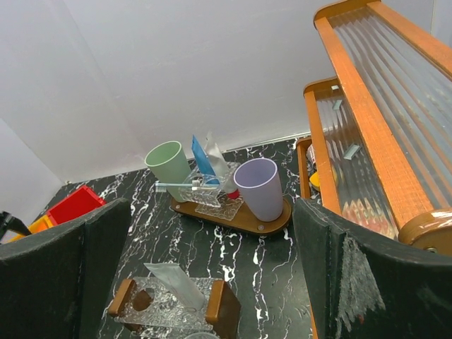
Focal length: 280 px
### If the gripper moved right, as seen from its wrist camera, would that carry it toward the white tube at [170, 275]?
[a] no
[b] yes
a

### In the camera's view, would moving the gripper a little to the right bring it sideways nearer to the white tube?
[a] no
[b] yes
a

